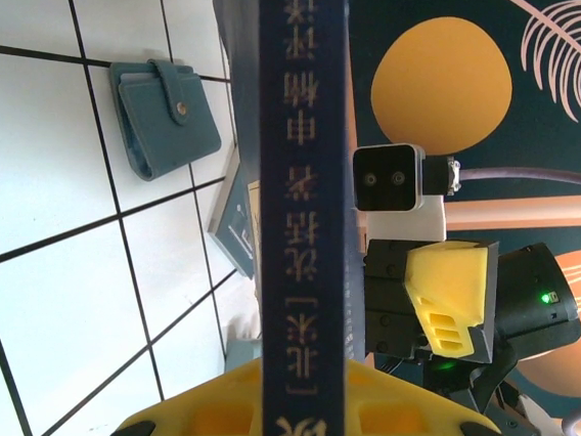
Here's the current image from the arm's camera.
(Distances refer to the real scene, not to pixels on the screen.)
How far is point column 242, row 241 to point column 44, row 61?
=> 24.8 cm.
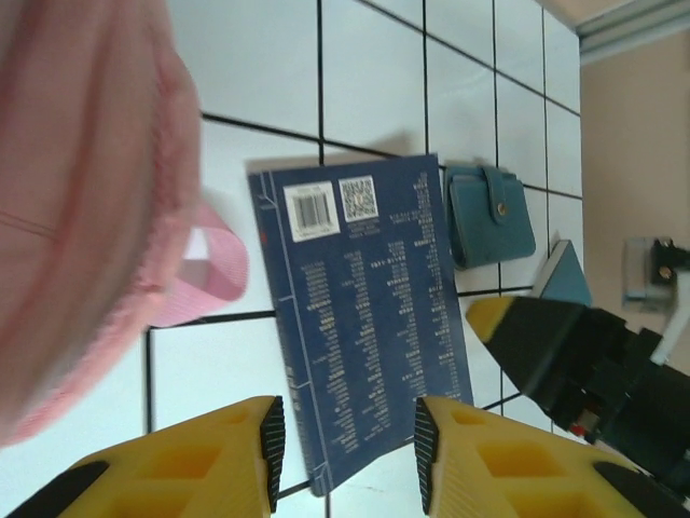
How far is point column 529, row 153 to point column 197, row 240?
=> 35.4 cm.
